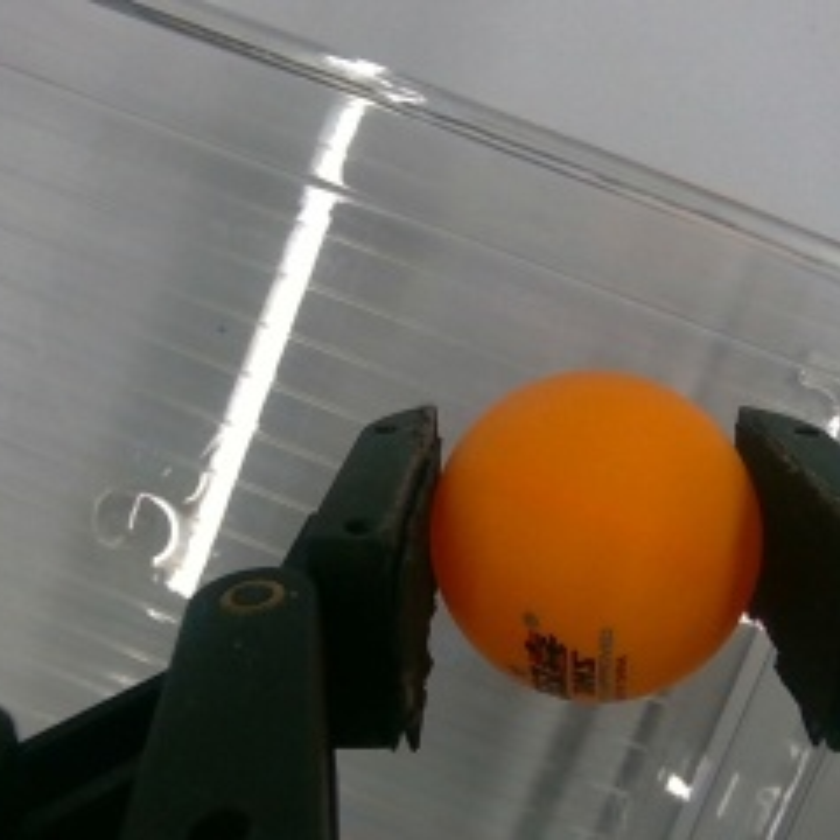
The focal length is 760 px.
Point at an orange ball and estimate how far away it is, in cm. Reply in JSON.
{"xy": [596, 530], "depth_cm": 7.0}
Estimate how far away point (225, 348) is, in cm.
15.3
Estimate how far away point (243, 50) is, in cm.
14.9
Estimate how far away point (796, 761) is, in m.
0.15
